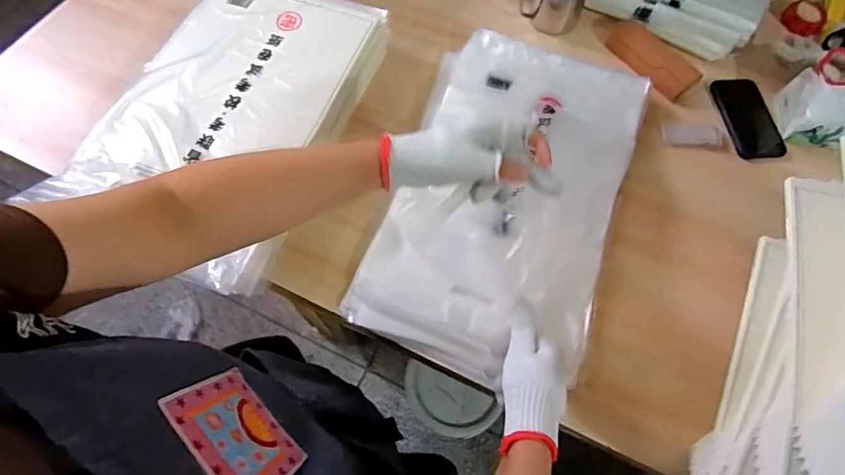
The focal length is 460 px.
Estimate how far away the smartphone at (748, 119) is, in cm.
75.2
